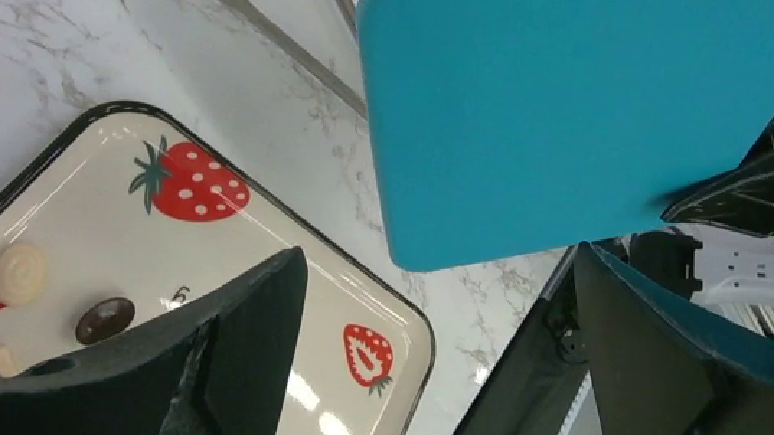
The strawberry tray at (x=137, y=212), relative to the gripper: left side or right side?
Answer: Left.
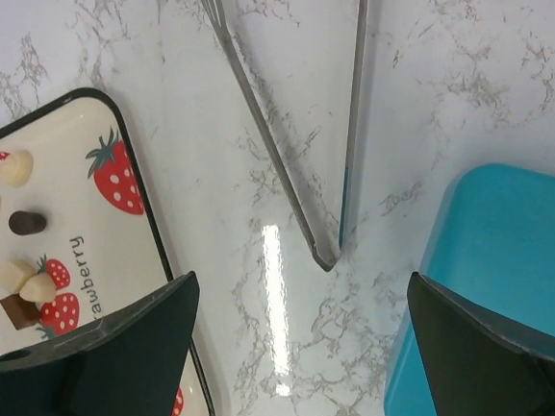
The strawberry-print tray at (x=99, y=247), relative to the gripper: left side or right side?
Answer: Left.
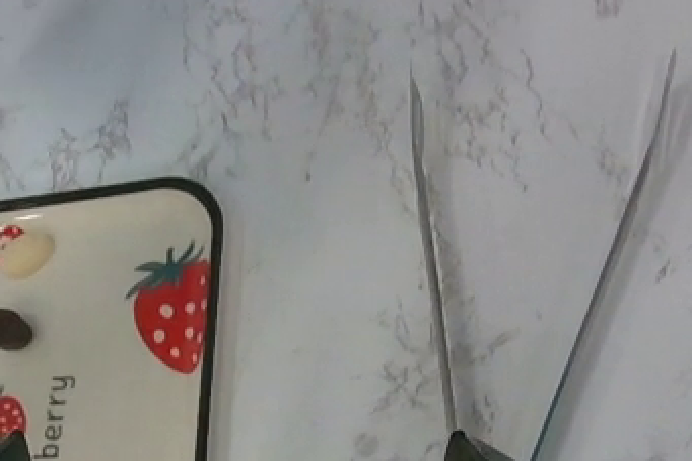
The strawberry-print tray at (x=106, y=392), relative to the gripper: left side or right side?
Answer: Left.
